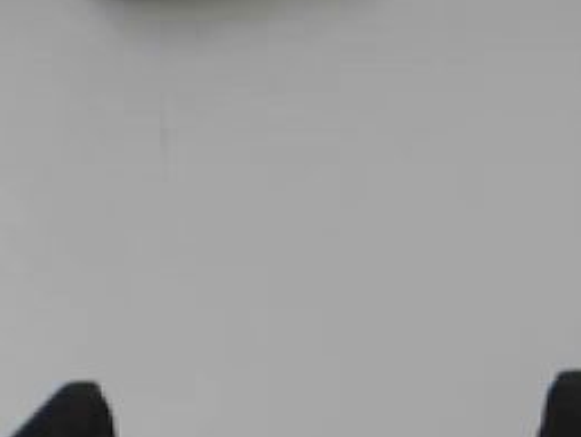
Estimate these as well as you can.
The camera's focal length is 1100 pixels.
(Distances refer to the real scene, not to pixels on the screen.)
Input: How far from the spot at x=122, y=10 is the spot at x=471, y=368?
Output: The Euclidean distance from the spot at x=471, y=368 to the spot at x=122, y=10 measures 22.9 centimetres.
Input: Looking at this photo, what's the depth of the spot at x=471, y=368?
Output: The spot at x=471, y=368 has a depth from the camera of 37.9 centimetres.
Input: whats closer to the camera the spot at x=122, y=10 or the spot at x=523, y=307
Output: Between the spot at x=122, y=10 and the spot at x=523, y=307, the one closer to the camera is the spot at x=523, y=307.
Input: How far back from the lens is the spot at x=453, y=100?
Output: The spot at x=453, y=100 lies at roughly 45.8 centimetres from the camera.
Input: How far are the spot at x=453, y=100 and the spot at x=257, y=361 from each other?
Output: The 3D distance between the spot at x=453, y=100 and the spot at x=257, y=361 comes to 14.8 centimetres.
